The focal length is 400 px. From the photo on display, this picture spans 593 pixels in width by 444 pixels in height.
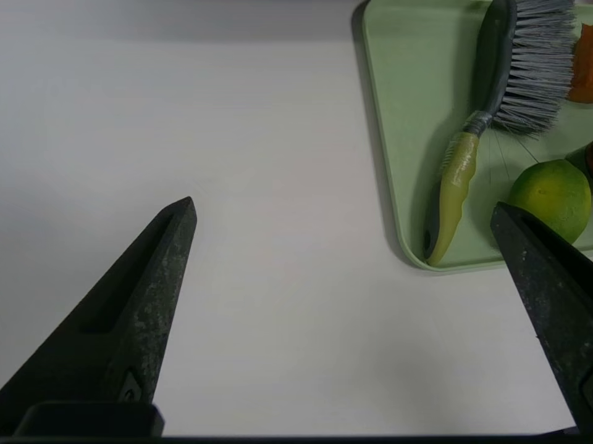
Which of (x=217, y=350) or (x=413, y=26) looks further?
(x=413, y=26)

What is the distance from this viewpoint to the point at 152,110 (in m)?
0.33

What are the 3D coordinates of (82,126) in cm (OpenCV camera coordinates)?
(-16.5, -7.4, 31.3)

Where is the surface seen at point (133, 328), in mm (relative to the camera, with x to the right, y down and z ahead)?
(-32, 21, 80)

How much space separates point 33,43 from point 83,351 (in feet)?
1.13

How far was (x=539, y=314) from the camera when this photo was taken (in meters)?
0.10

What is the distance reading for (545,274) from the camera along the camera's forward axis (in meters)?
0.10

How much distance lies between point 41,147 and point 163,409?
0.698 feet

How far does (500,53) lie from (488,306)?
0.731 feet

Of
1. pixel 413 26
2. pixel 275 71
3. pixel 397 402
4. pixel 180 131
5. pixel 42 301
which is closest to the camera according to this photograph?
pixel 42 301

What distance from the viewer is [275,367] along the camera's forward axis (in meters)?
0.29

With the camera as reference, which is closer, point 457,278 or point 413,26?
point 457,278

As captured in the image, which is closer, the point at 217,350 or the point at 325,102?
the point at 217,350

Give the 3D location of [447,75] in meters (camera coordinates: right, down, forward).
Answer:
(0.147, -0.142, 0.380)

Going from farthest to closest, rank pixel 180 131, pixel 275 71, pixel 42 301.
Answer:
1. pixel 275 71
2. pixel 180 131
3. pixel 42 301

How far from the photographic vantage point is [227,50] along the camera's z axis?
13.73 inches

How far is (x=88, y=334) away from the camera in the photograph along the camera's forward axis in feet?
0.25

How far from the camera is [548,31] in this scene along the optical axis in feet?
1.15

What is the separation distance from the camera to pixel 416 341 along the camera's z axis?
316 millimetres

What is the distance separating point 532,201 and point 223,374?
270 mm

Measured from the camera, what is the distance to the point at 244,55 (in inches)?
13.78

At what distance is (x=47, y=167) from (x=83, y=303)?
26.6 centimetres

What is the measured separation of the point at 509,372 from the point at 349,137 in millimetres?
241
